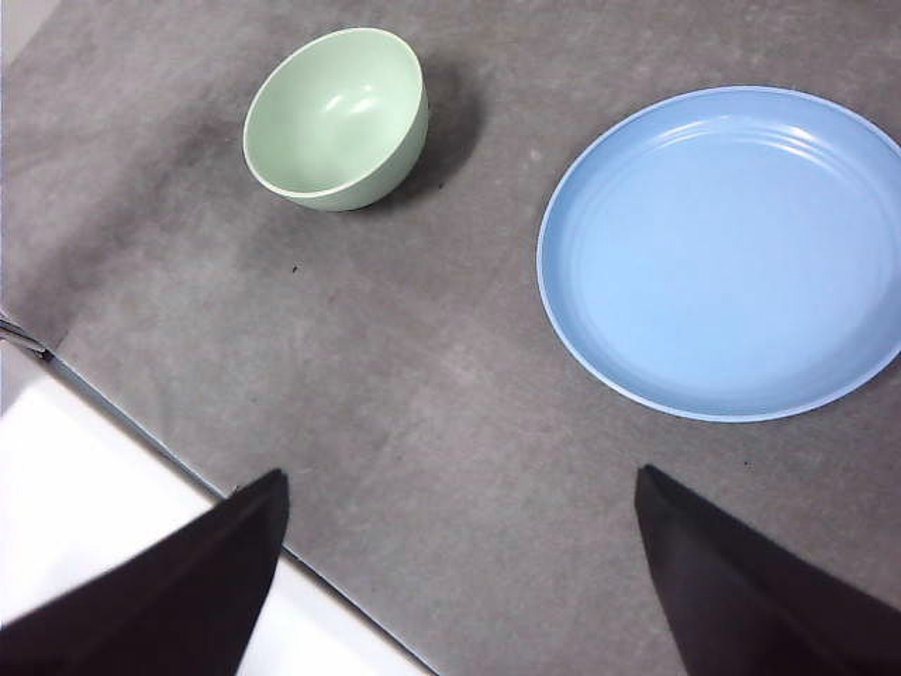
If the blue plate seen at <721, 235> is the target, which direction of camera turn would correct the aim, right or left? right
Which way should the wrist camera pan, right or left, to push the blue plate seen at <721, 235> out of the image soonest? left
